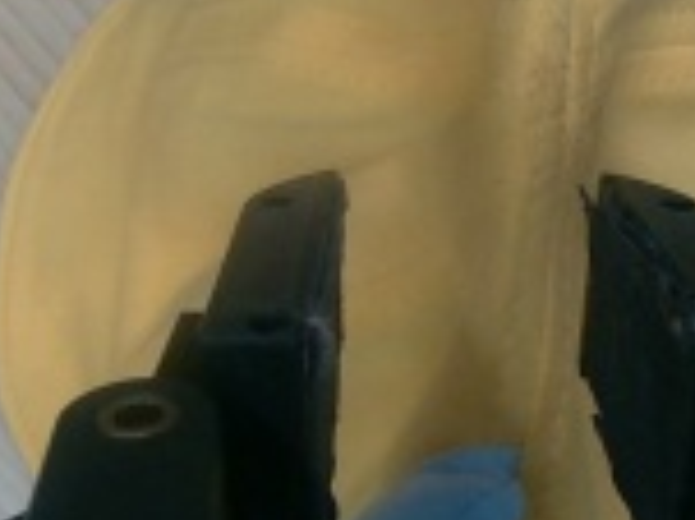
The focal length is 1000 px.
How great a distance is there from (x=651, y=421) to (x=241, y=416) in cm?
3.5

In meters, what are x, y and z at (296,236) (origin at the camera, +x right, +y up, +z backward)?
(-0.005, 0.002, -0.091)

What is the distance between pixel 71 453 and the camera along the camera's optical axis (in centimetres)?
6.7

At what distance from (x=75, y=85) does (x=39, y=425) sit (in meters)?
0.083

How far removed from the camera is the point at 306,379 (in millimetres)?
75

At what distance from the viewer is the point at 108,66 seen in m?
0.247

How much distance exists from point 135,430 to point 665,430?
4.2 centimetres

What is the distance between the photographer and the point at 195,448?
68mm

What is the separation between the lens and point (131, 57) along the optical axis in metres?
0.245

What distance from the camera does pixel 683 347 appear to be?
0.255ft

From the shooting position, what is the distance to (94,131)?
241 millimetres

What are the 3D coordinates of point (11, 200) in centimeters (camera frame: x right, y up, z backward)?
(-8.2, 1.5, -24.6)

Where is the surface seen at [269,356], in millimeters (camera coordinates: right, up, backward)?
(-6, -7, -74)

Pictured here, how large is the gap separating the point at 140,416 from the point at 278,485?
0.48 inches

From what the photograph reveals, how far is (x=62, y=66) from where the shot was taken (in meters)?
0.255

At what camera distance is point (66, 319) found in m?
0.231

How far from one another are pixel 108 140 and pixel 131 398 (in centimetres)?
17.4

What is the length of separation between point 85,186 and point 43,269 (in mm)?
22
